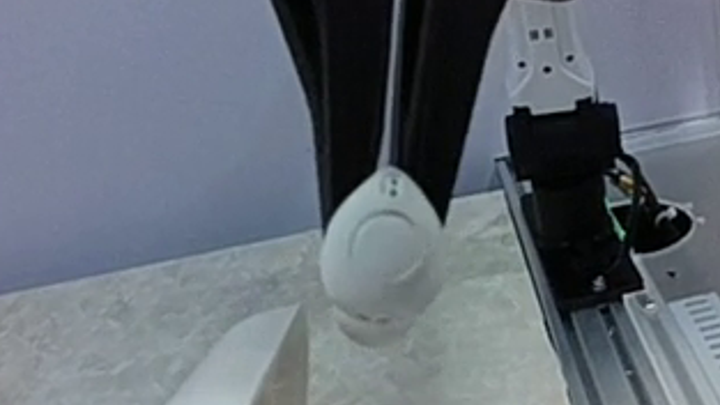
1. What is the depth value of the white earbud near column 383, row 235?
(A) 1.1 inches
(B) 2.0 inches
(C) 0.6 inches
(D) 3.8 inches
D
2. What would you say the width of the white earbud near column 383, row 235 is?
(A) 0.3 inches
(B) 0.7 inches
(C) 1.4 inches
B
